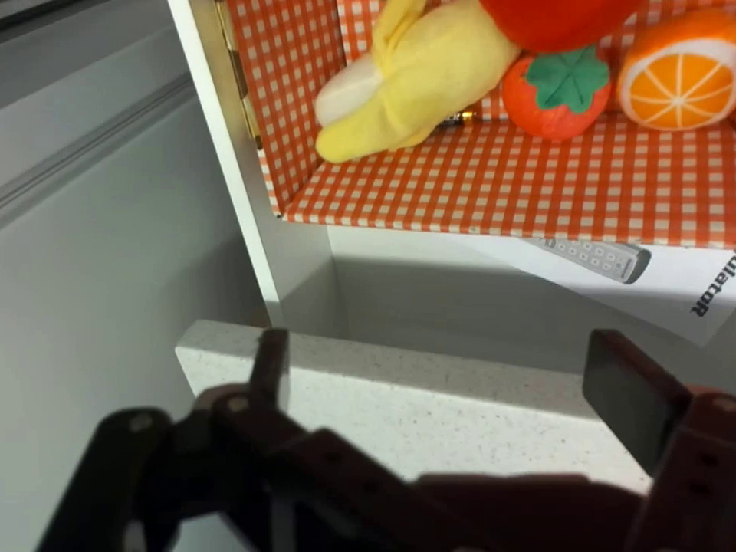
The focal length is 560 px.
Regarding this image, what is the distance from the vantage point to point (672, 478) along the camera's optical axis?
0.298 ft

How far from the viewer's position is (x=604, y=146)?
32.5 cm

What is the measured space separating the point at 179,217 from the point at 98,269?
0.312 ft

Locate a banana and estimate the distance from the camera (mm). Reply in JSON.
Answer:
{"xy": [440, 68], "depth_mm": 308}

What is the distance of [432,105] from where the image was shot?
12.62 inches

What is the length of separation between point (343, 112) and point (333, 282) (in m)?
0.197

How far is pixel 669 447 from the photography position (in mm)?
99

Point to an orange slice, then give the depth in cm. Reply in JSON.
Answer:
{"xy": [685, 81], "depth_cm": 28.8}

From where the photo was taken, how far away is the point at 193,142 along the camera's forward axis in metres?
0.477

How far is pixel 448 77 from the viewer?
31.1 cm

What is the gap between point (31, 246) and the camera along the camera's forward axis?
1.118 ft

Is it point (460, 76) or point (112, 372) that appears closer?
point (460, 76)

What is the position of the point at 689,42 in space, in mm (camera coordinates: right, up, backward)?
(152, 111, -280)

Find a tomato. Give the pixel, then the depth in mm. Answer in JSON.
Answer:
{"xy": [554, 95], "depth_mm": 302}

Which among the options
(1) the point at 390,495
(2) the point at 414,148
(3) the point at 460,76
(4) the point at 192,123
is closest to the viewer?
(1) the point at 390,495

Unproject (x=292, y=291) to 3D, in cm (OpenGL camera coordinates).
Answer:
(-5.9, -1.2, -43.0)

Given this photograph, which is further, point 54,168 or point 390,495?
point 54,168

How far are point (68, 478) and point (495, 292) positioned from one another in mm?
345

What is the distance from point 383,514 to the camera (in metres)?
0.079

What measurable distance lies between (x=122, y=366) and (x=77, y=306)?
69mm

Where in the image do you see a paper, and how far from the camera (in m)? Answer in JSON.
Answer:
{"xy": [685, 295], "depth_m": 0.380}

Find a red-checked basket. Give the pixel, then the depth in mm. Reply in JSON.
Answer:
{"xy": [524, 185], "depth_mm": 321}
